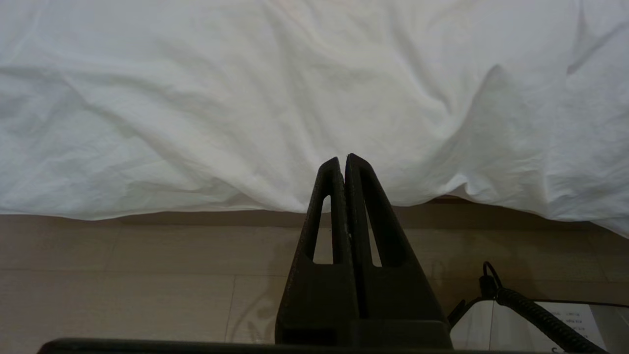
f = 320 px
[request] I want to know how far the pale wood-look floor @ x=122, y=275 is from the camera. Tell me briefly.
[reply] From the lens, the pale wood-look floor @ x=122, y=275 is about 791 mm away.
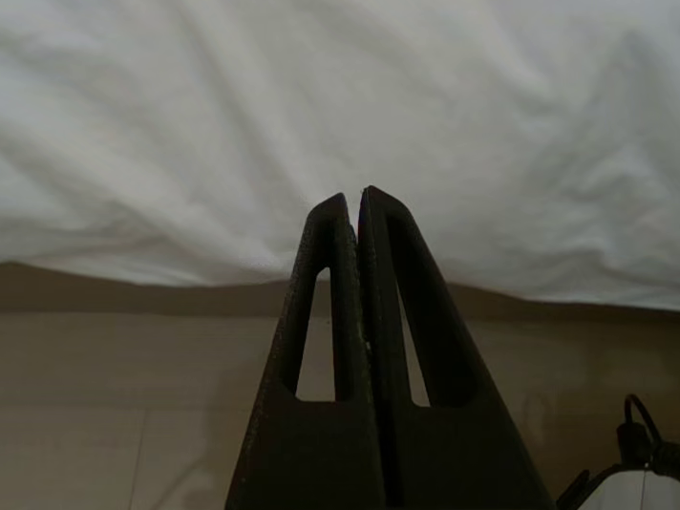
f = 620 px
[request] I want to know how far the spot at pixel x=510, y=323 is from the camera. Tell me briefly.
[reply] From the lens, the spot at pixel x=510, y=323 is about 863 mm away.
